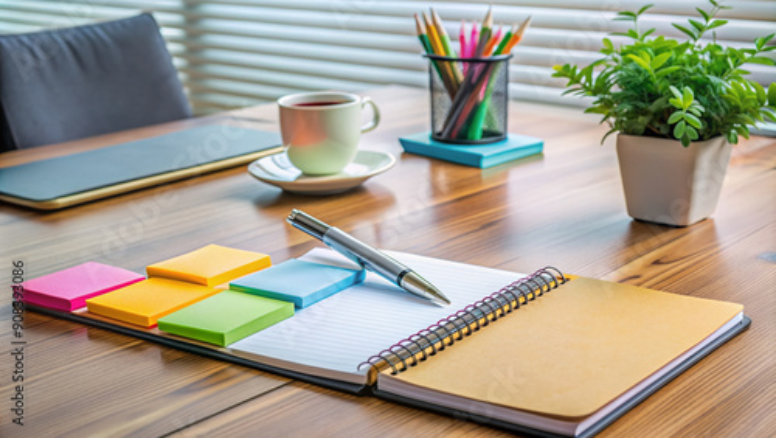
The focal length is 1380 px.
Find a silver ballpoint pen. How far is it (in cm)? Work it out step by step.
Pixel: (367, 257)
Endpoints: (291, 213), (449, 303)
Apparent span = √((449 - 291)² + (303 - 213)²) = 182 px
Real span ≈ 14.0 cm
Depth = focal length · real span / apparent span = 1380 · 14.0 / 182 = 106.2 cm
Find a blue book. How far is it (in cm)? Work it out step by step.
Pixel: (474, 151)
Endpoints: (402, 146), (540, 151)
Apparent span = √((540 - 402)² + (151 - 146)²) = 138 px
Real span ≈ 14.8 cm
Depth = focal length · real span / apparent span = 1380 · 14.8 / 138 = 148.0 cm
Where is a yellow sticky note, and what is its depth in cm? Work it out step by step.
Pixel: (148, 300)
Endpoints: (89, 309), (221, 291)
Apparent span = √((221 - 89)² + (309 - 291)²) = 133 px
Real span ≈ 10.0 cm
Depth = focal length · real span / apparent span = 1380 · 10.0 / 133 = 103.8 cm
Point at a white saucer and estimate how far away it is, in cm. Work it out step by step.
Pixel: (320, 184)
Endpoints: (253, 176), (394, 163)
Apparent span = √((394 - 253)² + (176 - 163)²) = 142 px
Real span ≈ 14.1 cm
Depth = focal length · real span / apparent span = 1380 · 14.1 / 142 = 137.0 cm
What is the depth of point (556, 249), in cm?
115.7
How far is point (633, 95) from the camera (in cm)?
120.1
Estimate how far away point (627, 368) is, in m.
0.900
